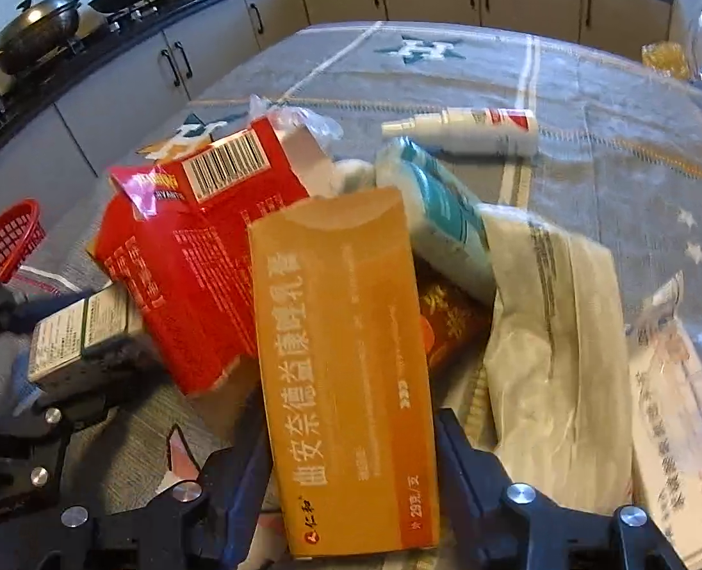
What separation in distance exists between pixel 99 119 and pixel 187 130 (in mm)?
715

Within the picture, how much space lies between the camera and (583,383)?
0.104 m

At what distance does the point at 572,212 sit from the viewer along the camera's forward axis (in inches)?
7.67

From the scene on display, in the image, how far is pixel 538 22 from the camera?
105.1 cm

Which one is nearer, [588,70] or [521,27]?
[588,70]

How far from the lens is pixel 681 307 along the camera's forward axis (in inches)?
5.76

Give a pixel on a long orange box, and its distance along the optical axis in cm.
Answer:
(345,372), 10.2 cm

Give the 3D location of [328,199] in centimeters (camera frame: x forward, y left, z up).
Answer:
(10.8, 0.6, 2.4)

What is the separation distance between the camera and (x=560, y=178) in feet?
0.701

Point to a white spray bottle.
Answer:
(467, 125)

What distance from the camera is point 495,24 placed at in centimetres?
113.8

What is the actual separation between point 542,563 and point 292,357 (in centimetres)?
7.9

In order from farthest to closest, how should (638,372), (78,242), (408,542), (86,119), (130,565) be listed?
(86,119) → (78,242) → (638,372) → (408,542) → (130,565)

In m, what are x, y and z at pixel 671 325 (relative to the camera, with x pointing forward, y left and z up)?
(0.127, -0.139, -0.014)

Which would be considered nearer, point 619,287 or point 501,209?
point 501,209

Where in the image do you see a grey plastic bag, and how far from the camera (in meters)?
(556, 359), 0.113 meters

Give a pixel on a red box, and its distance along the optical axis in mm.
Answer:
(198, 250), 117 mm

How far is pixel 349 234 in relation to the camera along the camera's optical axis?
0.105 m

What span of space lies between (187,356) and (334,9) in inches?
66.85

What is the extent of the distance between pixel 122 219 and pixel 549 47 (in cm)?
49.8

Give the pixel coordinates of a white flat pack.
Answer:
[685,449]

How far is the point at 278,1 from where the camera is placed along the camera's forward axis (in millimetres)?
1217
